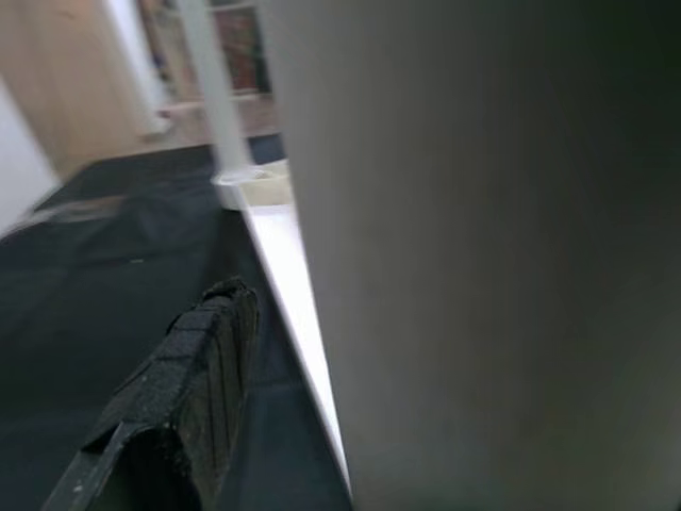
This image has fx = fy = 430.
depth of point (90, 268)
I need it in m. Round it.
About 0.38 m.
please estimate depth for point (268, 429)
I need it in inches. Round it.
About 9 in.
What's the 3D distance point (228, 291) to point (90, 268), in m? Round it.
About 0.34 m.
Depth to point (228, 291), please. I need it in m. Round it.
About 0.10 m.
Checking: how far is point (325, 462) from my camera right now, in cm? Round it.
About 20 cm.
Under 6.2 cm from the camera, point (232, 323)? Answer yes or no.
No.
